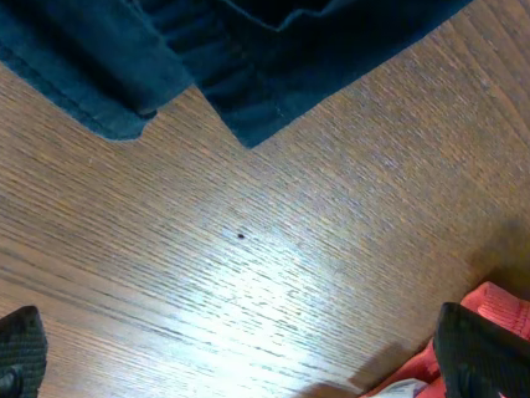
What's the camera's distance to the small white label at [404, 388]? Answer in cm. Round it. Tell me briefly.
Answer:
22 centimeters or so.
what sideways move puts the gripper in line with the navy garment at [116, 31]? Answer in cm. Round it. Tell me briefly.
Answer:
3 centimeters to the left, roughly.
Determine if the small white label at [404, 388] is positioned left of the end effector. Yes or no?
Answer:
no
